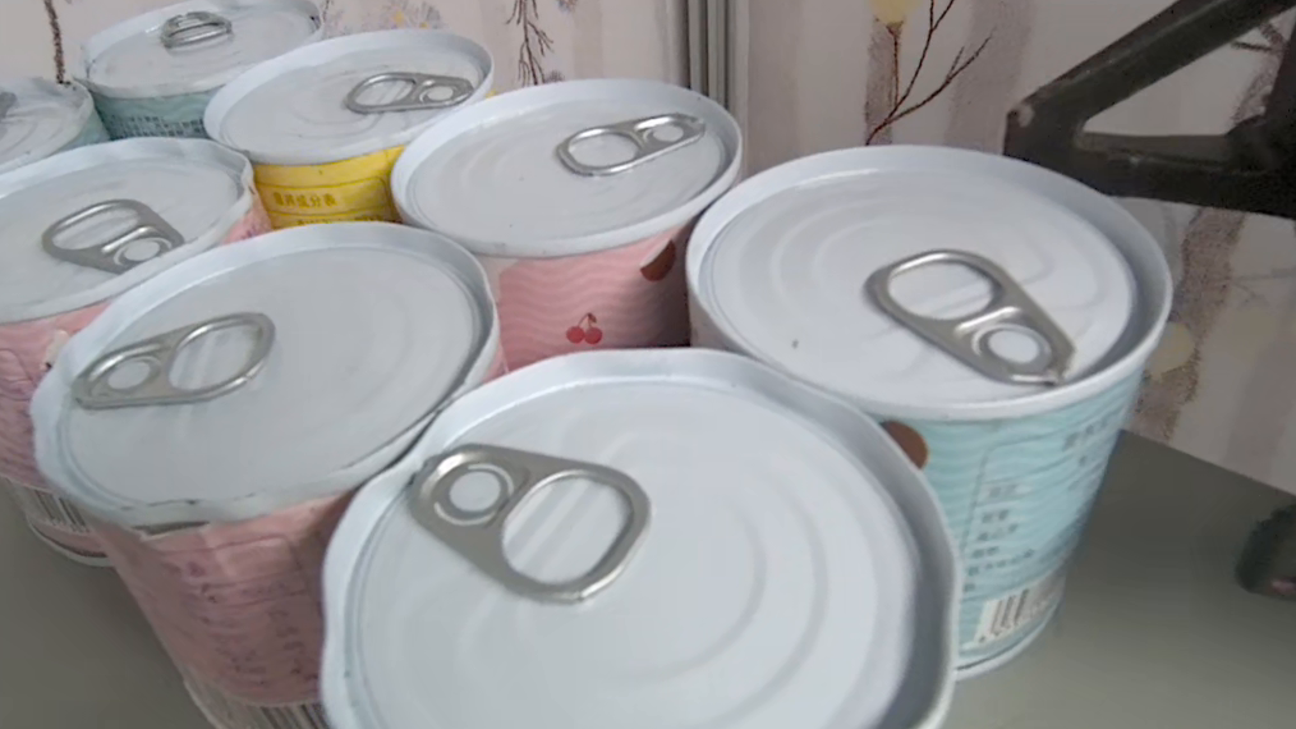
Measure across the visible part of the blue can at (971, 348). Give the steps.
Real size ~ 7.7 cm
Endpoints: (816, 155), (1094, 501)
Size in pixels = sqrt((1094 - 816)**2 + (501 - 155)**2) = 444 px
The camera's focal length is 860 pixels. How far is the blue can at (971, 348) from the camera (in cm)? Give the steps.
Depth = focal length * real size / size in pixels = 860 * 7.7 / 444 = 14.9 cm
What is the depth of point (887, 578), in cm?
9.8
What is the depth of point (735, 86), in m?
0.795
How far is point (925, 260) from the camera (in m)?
0.140
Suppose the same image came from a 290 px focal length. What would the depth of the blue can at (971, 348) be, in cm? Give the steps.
Depth = focal length * real size / size in pixels = 290 * 7.7 / 444 = 5.0 cm
